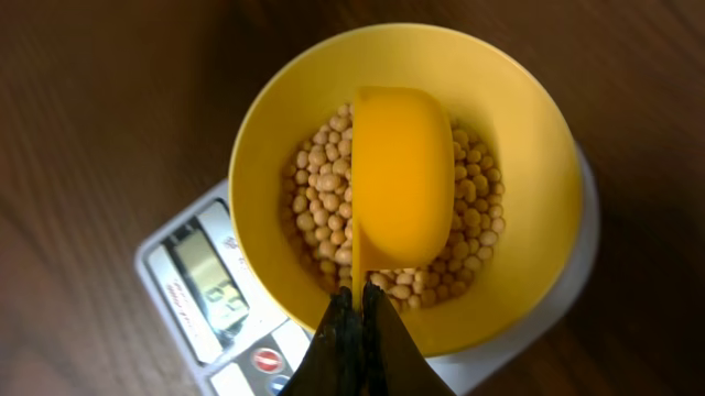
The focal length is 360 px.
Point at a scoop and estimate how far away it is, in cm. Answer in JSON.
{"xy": [402, 142], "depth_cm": 10.4}
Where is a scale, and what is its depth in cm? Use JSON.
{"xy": [240, 342], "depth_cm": 17.6}
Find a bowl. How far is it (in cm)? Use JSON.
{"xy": [430, 58], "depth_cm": 14.7}
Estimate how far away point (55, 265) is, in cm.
21.1
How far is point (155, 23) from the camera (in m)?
0.248
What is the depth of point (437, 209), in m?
0.103
